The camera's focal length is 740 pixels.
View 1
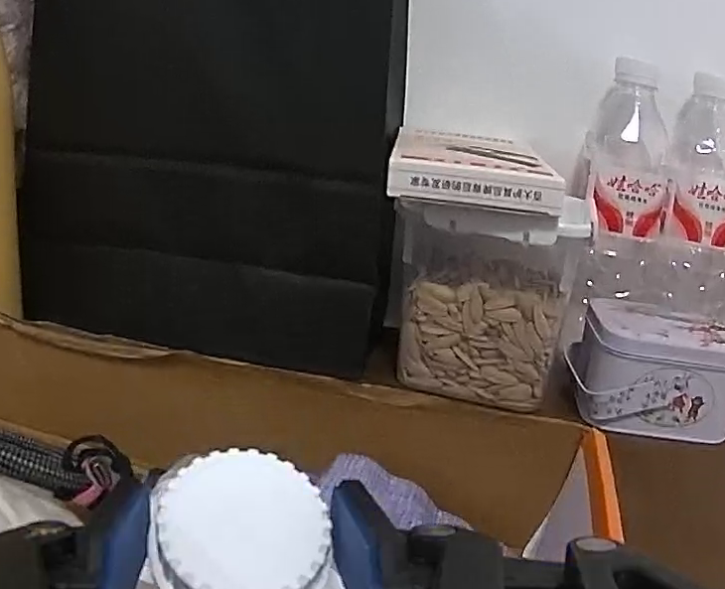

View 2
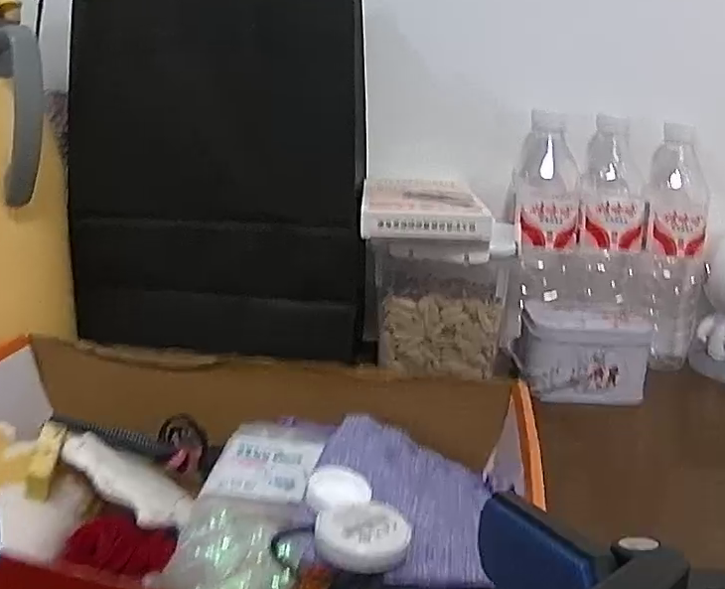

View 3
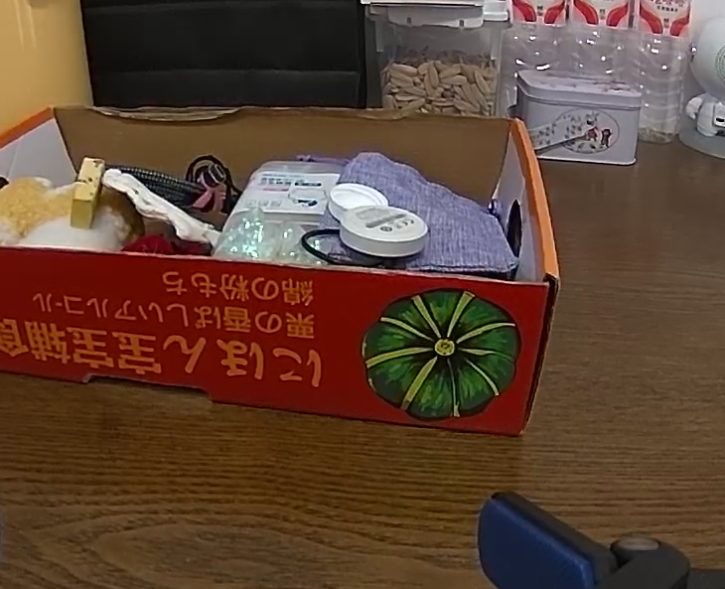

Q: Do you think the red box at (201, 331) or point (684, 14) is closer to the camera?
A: red box at (201, 331)
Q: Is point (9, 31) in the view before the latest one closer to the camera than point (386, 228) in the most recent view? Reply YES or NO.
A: NO.
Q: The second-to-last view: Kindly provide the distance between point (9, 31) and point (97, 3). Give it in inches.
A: 6.5
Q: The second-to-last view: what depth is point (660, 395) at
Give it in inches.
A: 23.7
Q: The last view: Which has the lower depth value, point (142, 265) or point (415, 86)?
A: point (142, 265)
